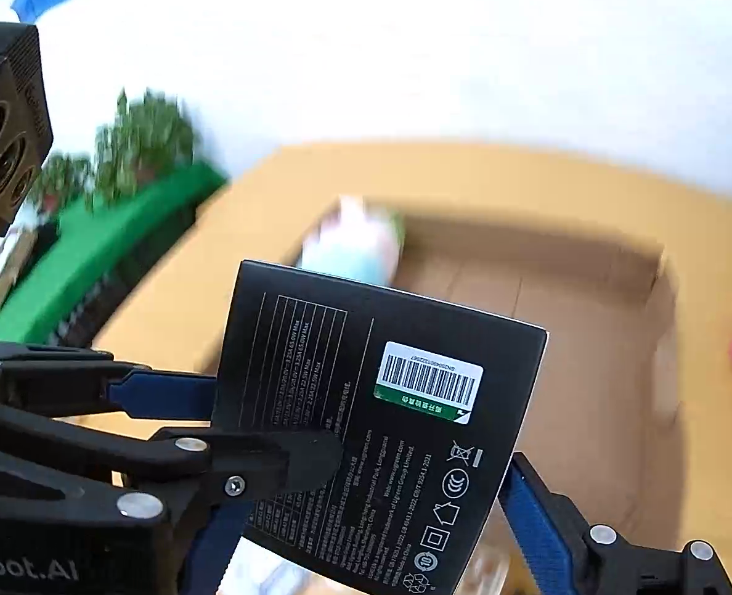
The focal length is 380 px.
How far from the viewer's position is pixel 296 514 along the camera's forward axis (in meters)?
0.111

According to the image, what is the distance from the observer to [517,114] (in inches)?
29.70

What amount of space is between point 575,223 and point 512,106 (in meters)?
0.375

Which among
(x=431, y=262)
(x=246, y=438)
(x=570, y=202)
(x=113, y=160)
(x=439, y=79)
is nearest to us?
(x=246, y=438)

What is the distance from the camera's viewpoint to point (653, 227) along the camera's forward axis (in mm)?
516

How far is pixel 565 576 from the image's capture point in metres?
0.056

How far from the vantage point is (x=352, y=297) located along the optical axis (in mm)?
116

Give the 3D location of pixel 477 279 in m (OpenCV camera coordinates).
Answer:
(0.144, -0.026, 0.474)

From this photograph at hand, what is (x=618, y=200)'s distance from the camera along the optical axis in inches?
23.07

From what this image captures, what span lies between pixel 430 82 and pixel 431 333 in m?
0.870

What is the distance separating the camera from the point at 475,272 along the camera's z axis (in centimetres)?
48.5

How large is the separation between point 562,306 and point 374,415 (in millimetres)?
386

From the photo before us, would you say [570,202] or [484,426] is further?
[570,202]

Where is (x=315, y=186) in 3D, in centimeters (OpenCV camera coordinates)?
(-10.9, -24.1, 78.9)

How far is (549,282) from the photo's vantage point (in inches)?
17.56

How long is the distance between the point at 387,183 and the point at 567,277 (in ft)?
1.373

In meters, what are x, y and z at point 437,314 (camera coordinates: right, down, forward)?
(0.020, 0.005, 0.106)

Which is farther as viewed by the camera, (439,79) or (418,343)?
(439,79)

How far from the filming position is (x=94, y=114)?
4.080 feet

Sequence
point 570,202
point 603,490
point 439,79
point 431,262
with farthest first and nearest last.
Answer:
point 439,79
point 570,202
point 431,262
point 603,490

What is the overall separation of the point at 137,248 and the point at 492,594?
1.382 m

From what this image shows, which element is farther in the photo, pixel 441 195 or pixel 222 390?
pixel 441 195

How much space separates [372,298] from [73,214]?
1.868 metres
